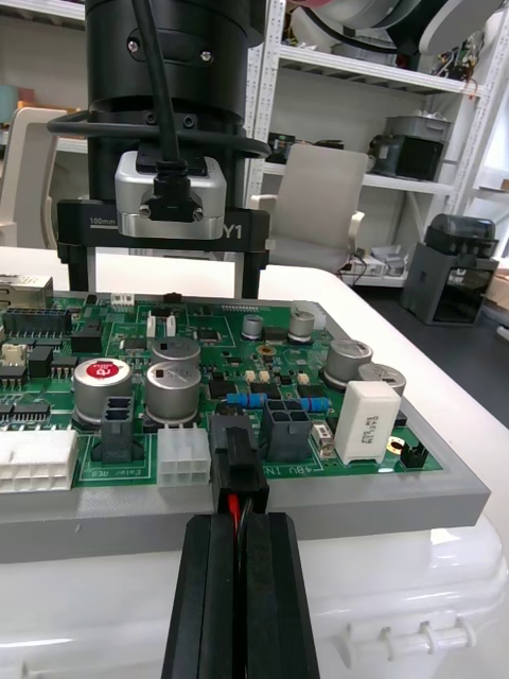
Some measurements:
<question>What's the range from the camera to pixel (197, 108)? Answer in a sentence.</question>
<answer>Seen from the camera, pixel (197, 108) lies at a depth of 7.9 in.</answer>
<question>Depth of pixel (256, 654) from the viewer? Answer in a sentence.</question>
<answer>Pixel (256, 654) sits 2.9 in from the camera.</answer>
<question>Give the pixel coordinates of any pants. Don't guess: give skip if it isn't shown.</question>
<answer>skip</answer>
